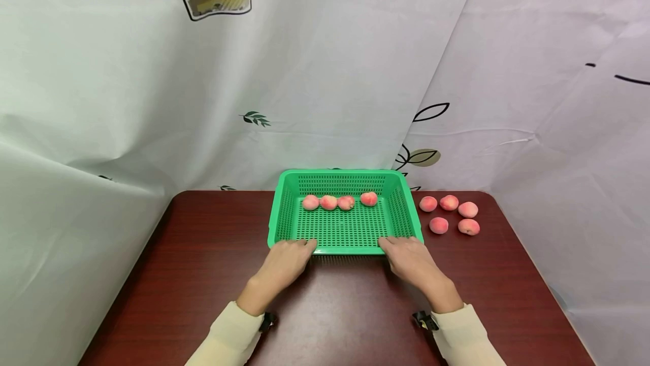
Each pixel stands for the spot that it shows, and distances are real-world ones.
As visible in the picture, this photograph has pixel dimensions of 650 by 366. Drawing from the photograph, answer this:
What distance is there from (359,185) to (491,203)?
41.1cm

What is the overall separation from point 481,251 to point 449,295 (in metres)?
0.270

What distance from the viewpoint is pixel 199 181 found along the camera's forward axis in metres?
0.688

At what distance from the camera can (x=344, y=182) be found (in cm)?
68.6

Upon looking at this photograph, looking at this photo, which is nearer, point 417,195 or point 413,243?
point 413,243

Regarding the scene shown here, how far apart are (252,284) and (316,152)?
1.211 feet

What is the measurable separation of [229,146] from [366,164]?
36.5cm

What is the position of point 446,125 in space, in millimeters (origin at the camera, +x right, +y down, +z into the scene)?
(275, -151, 550)

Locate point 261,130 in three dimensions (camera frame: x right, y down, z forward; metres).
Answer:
(-0.162, -0.138, 0.552)

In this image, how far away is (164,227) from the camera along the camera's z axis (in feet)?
2.082

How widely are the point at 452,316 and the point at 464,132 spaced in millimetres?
444

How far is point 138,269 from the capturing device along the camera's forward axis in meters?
0.555

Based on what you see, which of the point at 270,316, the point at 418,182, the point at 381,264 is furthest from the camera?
the point at 418,182

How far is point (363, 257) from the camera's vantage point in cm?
59.2

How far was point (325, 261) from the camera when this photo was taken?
591mm

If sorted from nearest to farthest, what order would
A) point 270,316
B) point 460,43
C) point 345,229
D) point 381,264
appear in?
point 460,43 → point 270,316 → point 381,264 → point 345,229

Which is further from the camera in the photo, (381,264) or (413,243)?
(381,264)

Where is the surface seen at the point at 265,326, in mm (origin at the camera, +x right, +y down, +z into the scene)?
(-114, 279, 411)

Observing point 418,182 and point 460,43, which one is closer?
point 460,43

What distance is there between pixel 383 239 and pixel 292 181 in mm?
306

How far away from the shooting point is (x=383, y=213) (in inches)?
26.87

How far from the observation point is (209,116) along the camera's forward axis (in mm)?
497

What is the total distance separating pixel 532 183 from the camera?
574mm
